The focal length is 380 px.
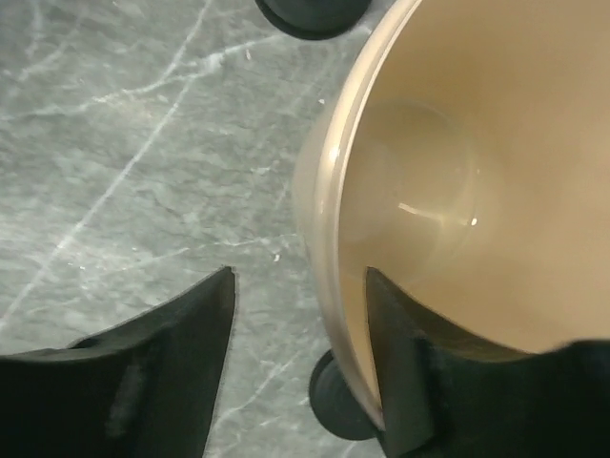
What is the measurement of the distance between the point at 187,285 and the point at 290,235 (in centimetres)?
10.8

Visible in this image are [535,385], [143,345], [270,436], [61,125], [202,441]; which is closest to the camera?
[535,385]

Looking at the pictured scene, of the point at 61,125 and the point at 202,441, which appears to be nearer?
the point at 202,441

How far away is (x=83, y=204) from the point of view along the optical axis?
0.328 m

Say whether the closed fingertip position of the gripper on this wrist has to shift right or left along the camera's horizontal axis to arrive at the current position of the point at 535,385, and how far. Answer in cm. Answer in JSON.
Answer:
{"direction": "right", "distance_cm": 2.9}

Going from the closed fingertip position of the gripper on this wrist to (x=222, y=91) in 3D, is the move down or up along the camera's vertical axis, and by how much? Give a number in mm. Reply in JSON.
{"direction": "up", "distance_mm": 140}

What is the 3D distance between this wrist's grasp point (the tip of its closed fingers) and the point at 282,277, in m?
0.220

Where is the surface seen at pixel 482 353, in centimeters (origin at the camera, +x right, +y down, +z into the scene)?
(3.0, 2.2, 6.6)

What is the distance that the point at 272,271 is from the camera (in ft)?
1.193

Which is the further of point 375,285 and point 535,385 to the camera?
point 375,285

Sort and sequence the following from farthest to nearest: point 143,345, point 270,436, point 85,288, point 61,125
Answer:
1. point 270,436
2. point 85,288
3. point 61,125
4. point 143,345

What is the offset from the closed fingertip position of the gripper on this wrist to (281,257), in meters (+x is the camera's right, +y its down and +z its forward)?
(-0.024, 0.011, 0.214)

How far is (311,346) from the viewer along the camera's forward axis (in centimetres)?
38.1

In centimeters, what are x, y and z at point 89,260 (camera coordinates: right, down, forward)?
(-20.1, 3.0, 33.5)

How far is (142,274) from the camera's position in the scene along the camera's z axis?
344 millimetres

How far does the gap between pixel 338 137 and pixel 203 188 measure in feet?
0.835

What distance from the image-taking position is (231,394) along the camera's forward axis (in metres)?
0.374

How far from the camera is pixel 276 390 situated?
1.251 ft

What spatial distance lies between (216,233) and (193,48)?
6.48 inches

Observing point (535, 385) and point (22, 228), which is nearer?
point (535, 385)

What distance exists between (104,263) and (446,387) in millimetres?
349

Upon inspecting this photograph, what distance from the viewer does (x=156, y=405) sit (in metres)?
0.075

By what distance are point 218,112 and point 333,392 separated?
0.293 m

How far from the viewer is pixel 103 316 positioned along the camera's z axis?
34.3cm

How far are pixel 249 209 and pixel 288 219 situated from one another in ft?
0.125

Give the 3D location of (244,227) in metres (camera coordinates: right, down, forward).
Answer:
(-0.064, 0.001, 0.354)

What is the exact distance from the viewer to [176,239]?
1.131 feet
